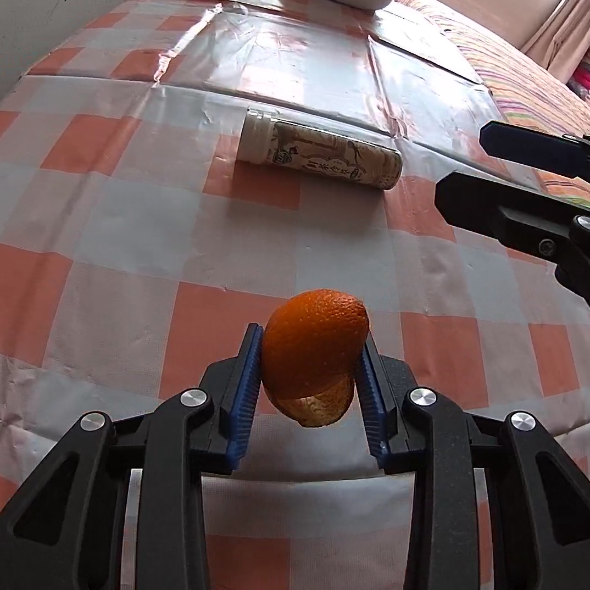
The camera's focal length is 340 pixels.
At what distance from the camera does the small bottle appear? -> It's 7.2 inches away.
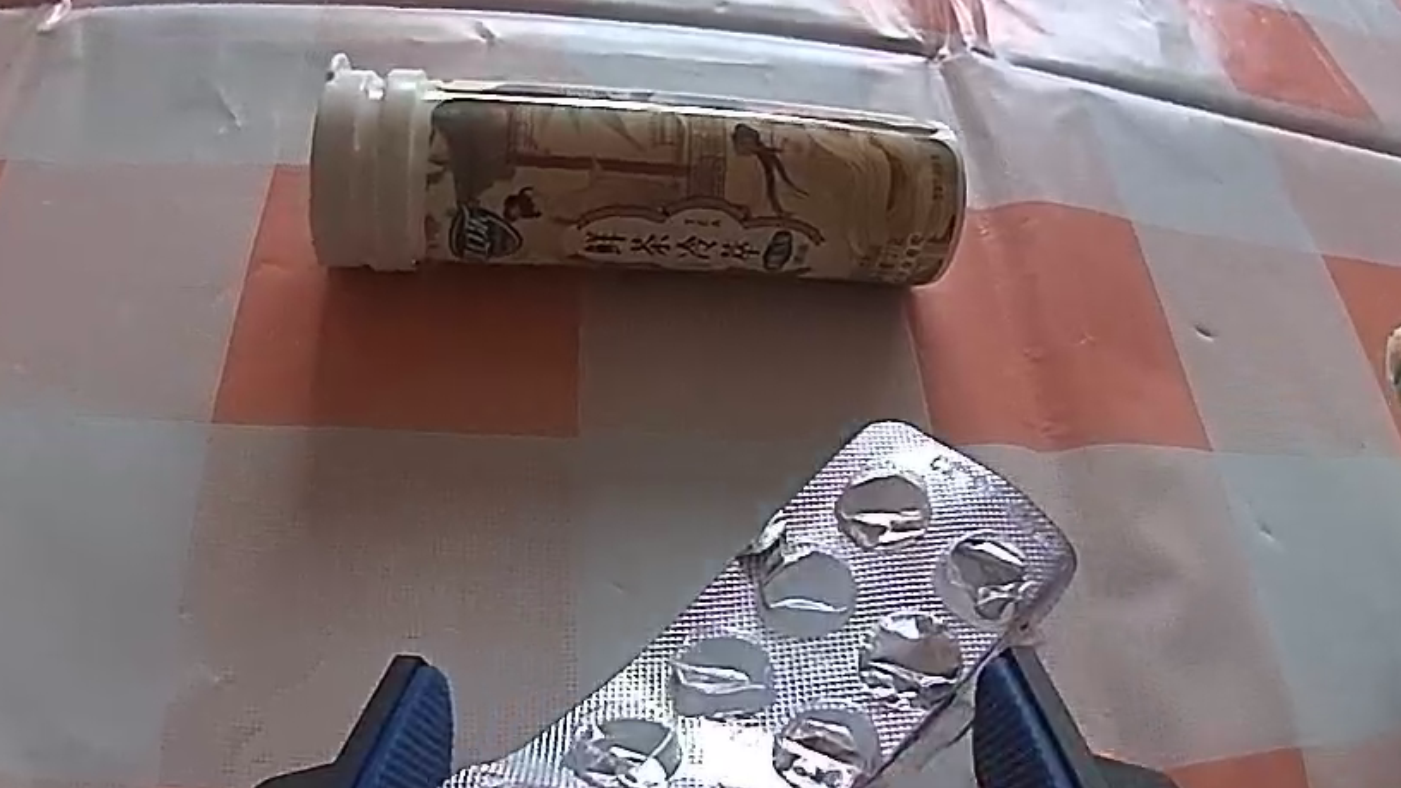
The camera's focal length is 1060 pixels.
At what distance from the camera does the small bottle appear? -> It's 5.8 inches away.
